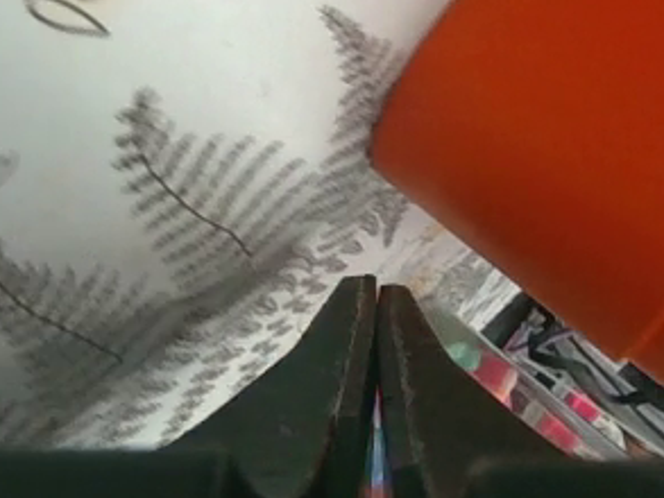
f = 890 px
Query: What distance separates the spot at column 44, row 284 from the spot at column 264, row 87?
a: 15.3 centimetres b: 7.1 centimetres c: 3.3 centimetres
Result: c
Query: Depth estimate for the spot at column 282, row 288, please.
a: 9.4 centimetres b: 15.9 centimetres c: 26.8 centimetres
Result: b
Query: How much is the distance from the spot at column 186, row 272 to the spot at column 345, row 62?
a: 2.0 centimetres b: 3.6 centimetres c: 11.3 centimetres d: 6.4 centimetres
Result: b
